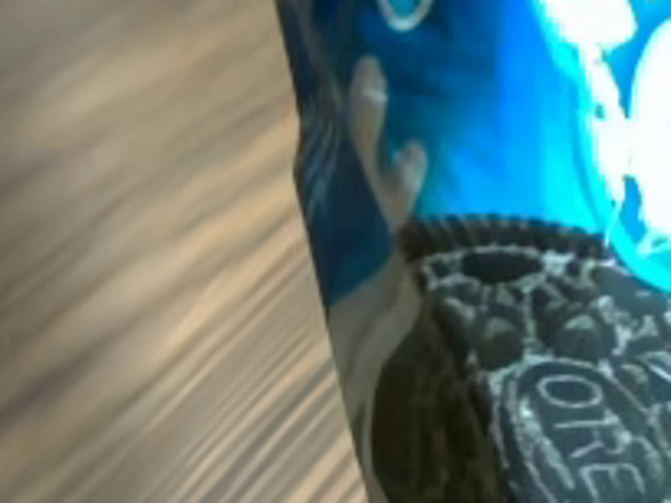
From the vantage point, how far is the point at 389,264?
0.075m

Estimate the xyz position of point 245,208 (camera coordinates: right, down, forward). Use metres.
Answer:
(-0.016, -0.008, 0.222)

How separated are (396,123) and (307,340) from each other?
5.88 inches

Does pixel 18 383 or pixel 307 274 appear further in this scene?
pixel 307 274

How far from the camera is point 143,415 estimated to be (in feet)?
0.642

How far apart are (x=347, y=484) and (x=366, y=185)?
148 mm

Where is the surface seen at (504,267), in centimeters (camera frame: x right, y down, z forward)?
(1.1, 0.1, 6.9)

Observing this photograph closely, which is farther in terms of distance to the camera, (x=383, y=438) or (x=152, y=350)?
(x=152, y=350)

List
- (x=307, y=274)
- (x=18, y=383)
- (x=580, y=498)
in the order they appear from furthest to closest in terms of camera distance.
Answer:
(x=307, y=274), (x=18, y=383), (x=580, y=498)

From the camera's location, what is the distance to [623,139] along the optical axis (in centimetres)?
6.9

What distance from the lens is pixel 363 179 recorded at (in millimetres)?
76

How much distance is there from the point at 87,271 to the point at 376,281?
13.0cm

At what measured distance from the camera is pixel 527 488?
0.224 ft

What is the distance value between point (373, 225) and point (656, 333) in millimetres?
21

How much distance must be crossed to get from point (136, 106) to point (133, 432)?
6.2 cm

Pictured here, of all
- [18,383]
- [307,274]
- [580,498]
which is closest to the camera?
[580,498]

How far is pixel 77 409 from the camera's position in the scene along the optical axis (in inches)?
7.47

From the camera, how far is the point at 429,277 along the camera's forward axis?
0.072 metres

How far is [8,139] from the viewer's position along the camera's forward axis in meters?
0.199

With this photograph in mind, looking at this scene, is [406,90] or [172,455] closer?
[406,90]

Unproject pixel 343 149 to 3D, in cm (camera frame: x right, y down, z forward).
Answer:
(0.1, -0.7, 7.8)

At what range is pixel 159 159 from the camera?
0.703 feet

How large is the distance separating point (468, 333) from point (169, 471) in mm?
135
